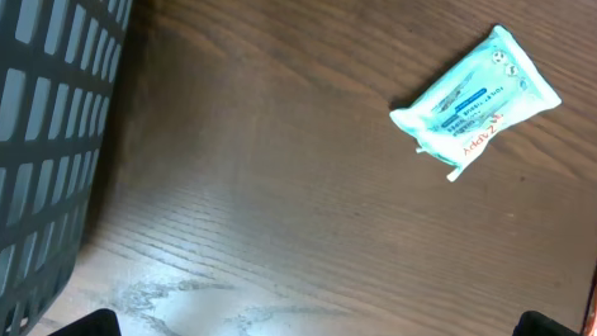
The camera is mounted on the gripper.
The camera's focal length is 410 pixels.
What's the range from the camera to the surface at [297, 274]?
Roughly 35.8 centimetres.

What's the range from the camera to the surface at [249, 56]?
Roughly 34.0 centimetres.

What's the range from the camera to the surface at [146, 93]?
Roughly 33.3 centimetres.

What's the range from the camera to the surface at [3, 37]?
Roughly 14.4 centimetres.

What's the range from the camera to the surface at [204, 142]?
Roughly 34.1 centimetres.

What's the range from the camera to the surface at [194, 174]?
Roughly 34.2 centimetres.

